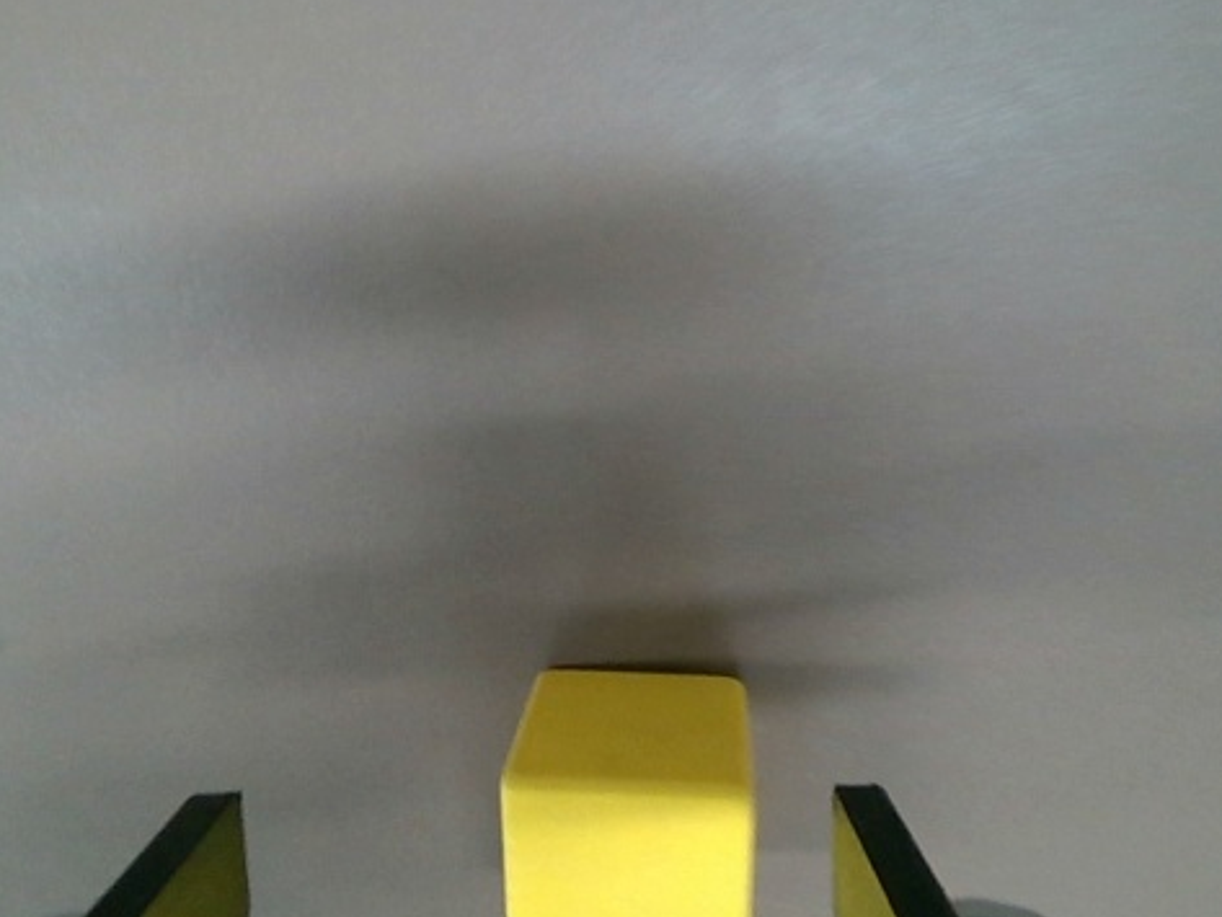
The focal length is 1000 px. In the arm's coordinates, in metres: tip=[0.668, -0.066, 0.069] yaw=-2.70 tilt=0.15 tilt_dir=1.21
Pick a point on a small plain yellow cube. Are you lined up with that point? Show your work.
Small plain yellow cube: at (631, 833)
Where the gripper would land: (591, 626)
Offset right in the image ≈ 0.012 m
Offset up in the image ≈ -0.026 m
Image right, in the arm's axes = (cos(yaw), sin(yaw)) = (cos(-2.70), sin(-2.70)) = (-0.904, -0.427)
Image up, in the arm's axes = (-sin(yaw), cos(yaw)) = (0.427, -0.904)
Move = offset right · image right + offset up · image up = 0.012 · (-0.904, -0.427) + (-0.026) · (0.427, -0.904) = (-0.022, 0.018) m
Goal = tip + move = (0.668, -0.066) + (-0.022, 0.018) = (0.646, -0.048) m
Length of the move = √((-0.022)² + 0.018²) = 0.028 m
Lined up (within 0.02 m)? 0.028 ≥ 0.02, so no
